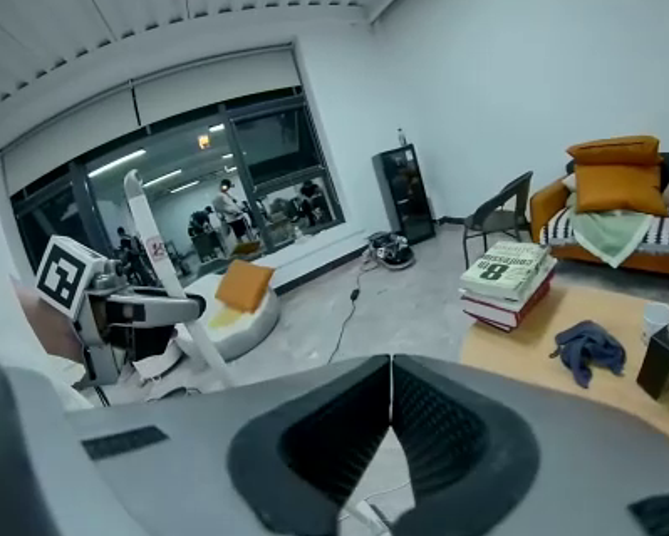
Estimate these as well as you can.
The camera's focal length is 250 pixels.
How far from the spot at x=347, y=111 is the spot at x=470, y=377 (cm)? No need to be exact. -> The direct distance between the spot at x=470, y=377 and the spot at x=347, y=111 works out to 291 cm.
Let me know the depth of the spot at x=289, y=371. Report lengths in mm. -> The spot at x=289, y=371 appears at a camera distance of 1548 mm.
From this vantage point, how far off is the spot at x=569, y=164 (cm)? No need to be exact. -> Relative to the camera, the spot at x=569, y=164 sits at a depth of 122 cm.
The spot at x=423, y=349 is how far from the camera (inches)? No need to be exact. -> The estimated depth of the spot at x=423, y=349 from the camera is 50 in.
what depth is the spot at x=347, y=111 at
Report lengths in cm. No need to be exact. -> The spot at x=347, y=111 is at a depth of 243 cm.
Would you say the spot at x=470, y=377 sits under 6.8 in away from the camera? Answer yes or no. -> yes
